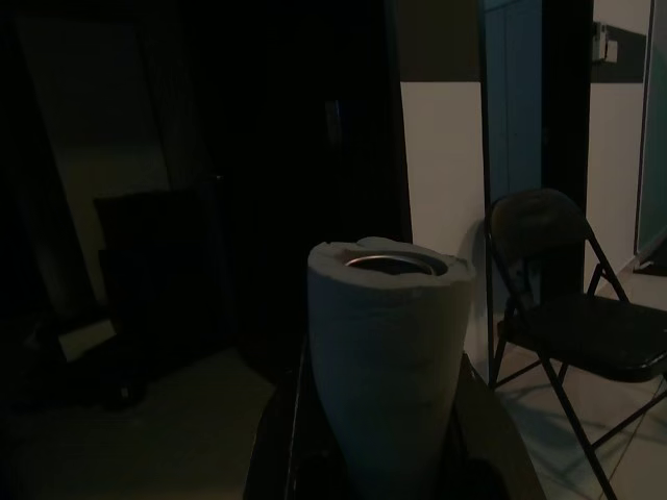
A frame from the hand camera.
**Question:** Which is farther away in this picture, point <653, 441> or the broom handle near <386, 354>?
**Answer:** Point <653, 441> sits farther back.

